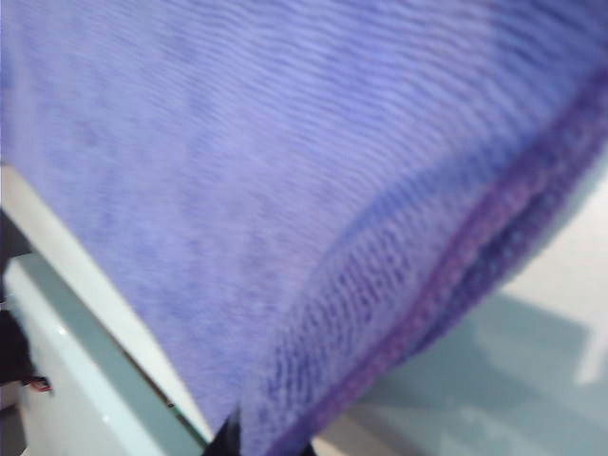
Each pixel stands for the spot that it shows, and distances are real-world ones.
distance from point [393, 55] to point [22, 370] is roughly 44 centimeters
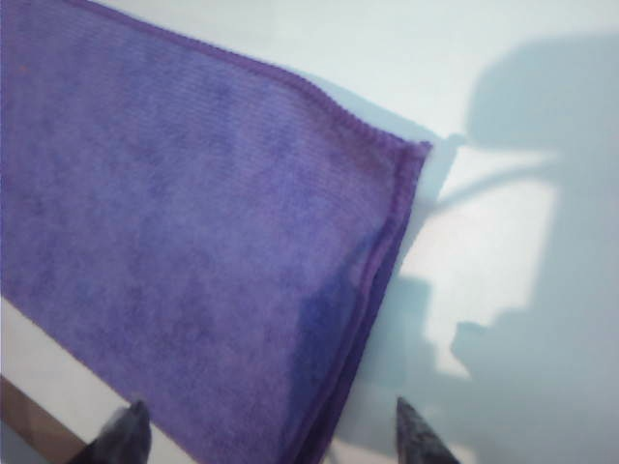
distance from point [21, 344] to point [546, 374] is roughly 26 centimeters
